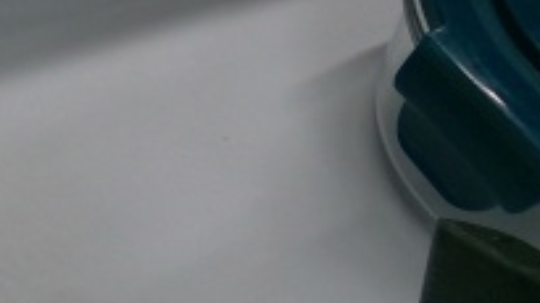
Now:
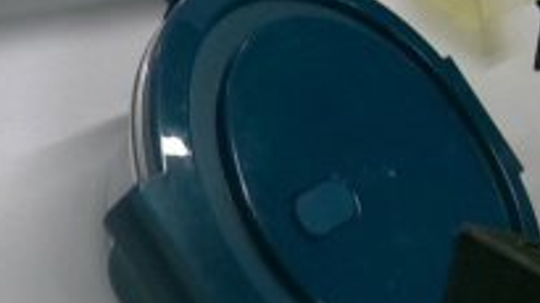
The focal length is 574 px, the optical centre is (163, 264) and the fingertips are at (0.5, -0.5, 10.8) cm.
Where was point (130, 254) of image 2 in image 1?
[422, 98]
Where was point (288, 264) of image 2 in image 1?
out of view
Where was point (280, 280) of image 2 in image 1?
out of view
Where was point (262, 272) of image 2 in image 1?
out of view
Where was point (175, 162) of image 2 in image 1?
[456, 14]
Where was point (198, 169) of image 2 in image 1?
[480, 20]
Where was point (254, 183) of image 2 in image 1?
[538, 28]
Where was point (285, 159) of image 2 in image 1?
out of view
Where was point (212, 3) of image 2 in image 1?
out of view
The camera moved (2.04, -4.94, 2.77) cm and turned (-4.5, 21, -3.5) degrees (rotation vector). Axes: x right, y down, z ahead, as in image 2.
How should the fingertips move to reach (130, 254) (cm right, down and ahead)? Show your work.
In image 1: (422, 98)
Lens distortion: small
Corrected for the turn = (422, 98) rotated by (4.5, -21, 3.5) degrees = (209, 74)
Parallax in y = 74 - 254 = -180 px
Pixels from centre = 74 - 264 = -190 px
Depth = (focal length × move down - pixels from centre × move ahead) / parallax = (574 × (-4.94) - (-190) × 2.77) / (-180) = (-2835.56 - (-526.3)) / (-180) = -2309.26 / (-180) = 12.8 cm
Right of the camera = (x - centre x) × depth / focal length = (130 - 163) × 12.8 / 574 = -0.7 cm
Down from the camera = (y - centre y) × depth / focal length = (254 - 264) × 12.8 / 574 = -0.2 cm
Offset = (right, down, depth) - fingertips = (-0.7, -0.2, 12.8) - (0.5, -0.5, 10.8) = (-1.2, 0.3, 2.0) cm
Between the fingers? no
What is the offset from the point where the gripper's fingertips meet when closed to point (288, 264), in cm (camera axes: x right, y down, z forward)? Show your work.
In image 1: out of view, so can't triangulate
Depth by eye ≈ 13.2 cm
Right of the camera = (x - centre x) × depth / focal length = (288 - 163) × 13.2 / 574 = 2.9 cm
Down from the camera = (y - centre y) × depth / focal length = (264 - 264) × 13.2 / 574 = 0.0 cm
Offset = (right, down, depth) - fingertips = (2.9, 0.0, 13.2) - (0.5, -0.5, 10.8) = (2.4, 0.5, 2.4) cm
Between the fingers? no
